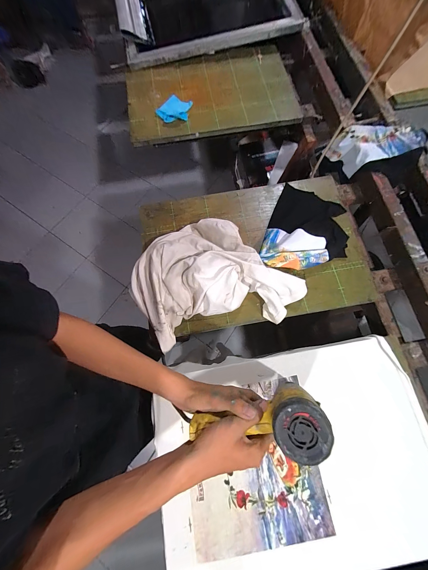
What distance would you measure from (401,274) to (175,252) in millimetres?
570

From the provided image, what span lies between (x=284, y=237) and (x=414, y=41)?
2.374 ft

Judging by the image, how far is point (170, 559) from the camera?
39.8 cm

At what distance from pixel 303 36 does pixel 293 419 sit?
1.171 meters

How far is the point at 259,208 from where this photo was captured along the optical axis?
610mm

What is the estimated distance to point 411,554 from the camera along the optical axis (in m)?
0.392

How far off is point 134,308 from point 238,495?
1.231 m

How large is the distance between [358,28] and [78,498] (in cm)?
141.8

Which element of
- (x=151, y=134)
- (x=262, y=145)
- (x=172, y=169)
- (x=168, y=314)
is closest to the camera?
(x=168, y=314)

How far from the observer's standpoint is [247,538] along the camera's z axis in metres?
0.405

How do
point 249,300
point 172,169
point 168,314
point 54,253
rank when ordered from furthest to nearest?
point 172,169 > point 54,253 > point 249,300 > point 168,314

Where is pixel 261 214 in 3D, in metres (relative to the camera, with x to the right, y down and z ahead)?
(0.137, -0.202, 0.608)

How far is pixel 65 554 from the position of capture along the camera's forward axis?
0.243 meters

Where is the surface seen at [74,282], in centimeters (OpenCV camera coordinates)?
(-97.9, -1.5, 148.7)

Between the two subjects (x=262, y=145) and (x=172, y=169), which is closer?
(x=262, y=145)

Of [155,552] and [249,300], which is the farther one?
[155,552]

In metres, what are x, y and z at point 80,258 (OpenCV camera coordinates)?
(-0.996, -0.198, 1.576)

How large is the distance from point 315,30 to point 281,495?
4.674ft

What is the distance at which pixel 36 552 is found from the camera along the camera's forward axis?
24.6 cm

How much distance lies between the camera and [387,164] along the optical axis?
590 mm

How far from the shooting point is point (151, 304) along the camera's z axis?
477mm

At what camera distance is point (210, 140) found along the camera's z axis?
4.914 ft
